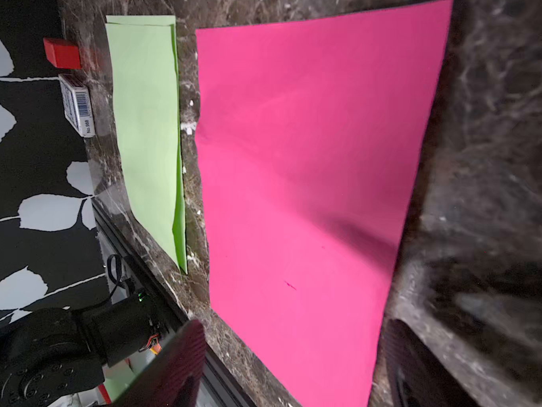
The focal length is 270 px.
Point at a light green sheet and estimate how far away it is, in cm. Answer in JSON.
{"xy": [141, 36], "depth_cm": 22.1}
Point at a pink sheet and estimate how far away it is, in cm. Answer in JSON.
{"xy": [318, 91], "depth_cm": 11.4}
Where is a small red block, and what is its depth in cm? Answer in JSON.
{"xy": [62, 51], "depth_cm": 36.1}
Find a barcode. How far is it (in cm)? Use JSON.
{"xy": [83, 109], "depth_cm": 37.8}
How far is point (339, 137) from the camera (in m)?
0.11
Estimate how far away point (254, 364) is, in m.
0.21
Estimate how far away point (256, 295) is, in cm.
18.1
